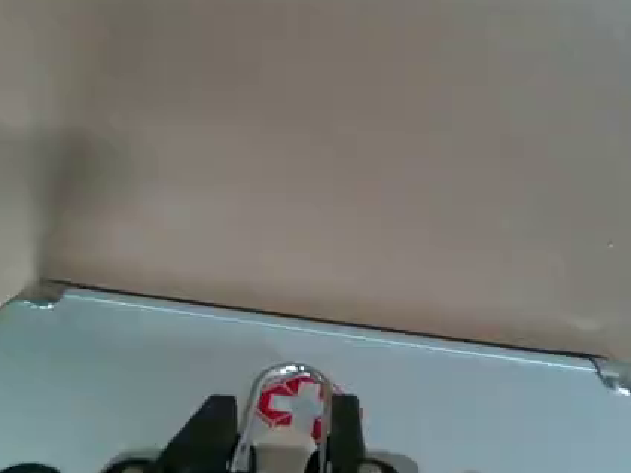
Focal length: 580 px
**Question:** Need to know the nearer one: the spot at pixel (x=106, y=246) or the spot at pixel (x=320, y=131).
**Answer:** spot at pixel (x=320, y=131)

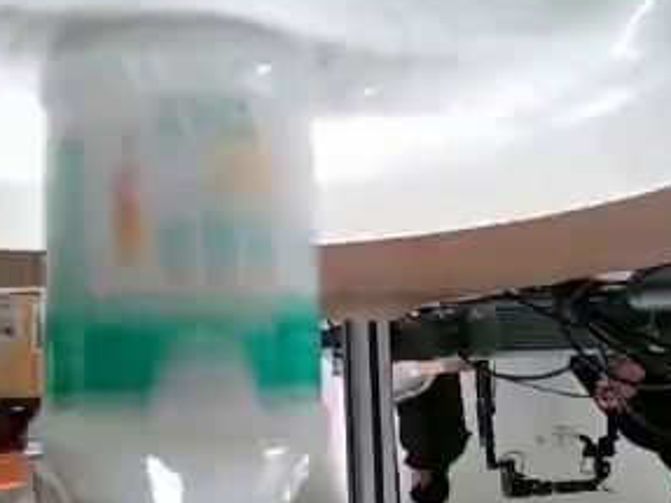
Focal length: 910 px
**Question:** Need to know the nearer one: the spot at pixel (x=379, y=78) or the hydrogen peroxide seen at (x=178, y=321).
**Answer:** hydrogen peroxide seen at (x=178, y=321)

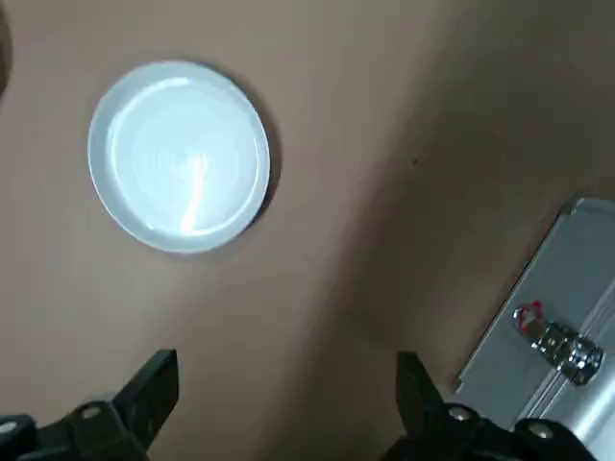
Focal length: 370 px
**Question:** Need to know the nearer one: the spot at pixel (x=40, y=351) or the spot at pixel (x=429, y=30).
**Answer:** spot at pixel (x=429, y=30)

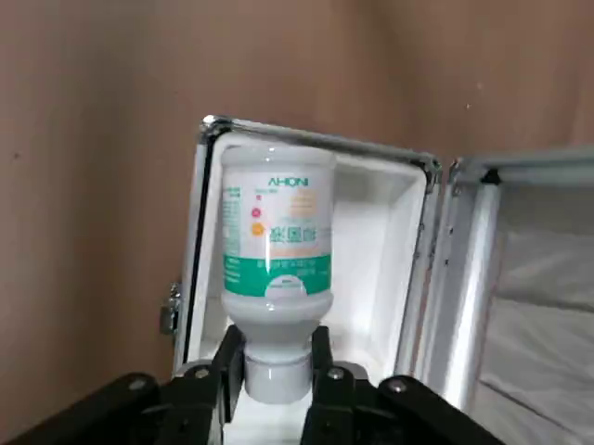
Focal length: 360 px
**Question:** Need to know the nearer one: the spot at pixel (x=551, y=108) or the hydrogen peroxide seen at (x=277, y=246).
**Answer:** hydrogen peroxide seen at (x=277, y=246)

